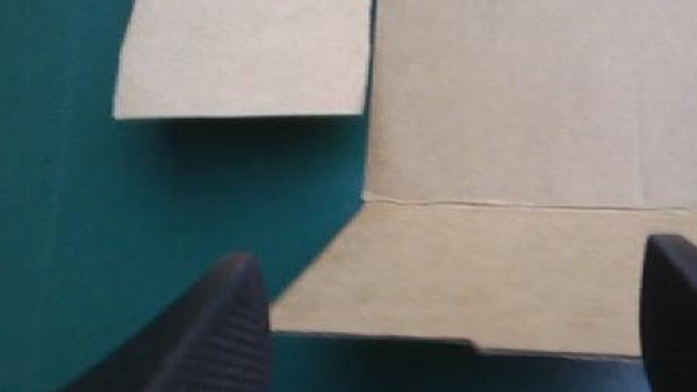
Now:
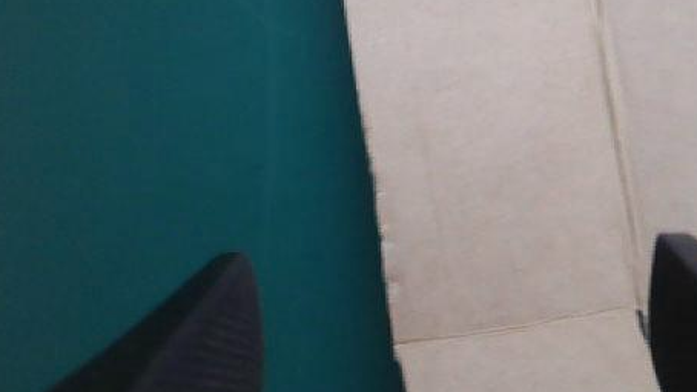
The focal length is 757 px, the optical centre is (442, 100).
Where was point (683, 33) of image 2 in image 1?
out of view
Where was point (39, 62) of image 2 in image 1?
out of view
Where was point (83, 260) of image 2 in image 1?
out of view
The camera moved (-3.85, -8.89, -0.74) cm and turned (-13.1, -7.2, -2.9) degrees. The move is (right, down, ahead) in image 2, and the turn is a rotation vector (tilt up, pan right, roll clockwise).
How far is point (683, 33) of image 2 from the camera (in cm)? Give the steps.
Match in image 1: out of view, so can't triangulate
Estimated depth: about 30.4 cm
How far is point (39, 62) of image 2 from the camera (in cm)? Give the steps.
Match in image 1: out of view, so can't triangulate
Estimated depth: about 36.0 cm
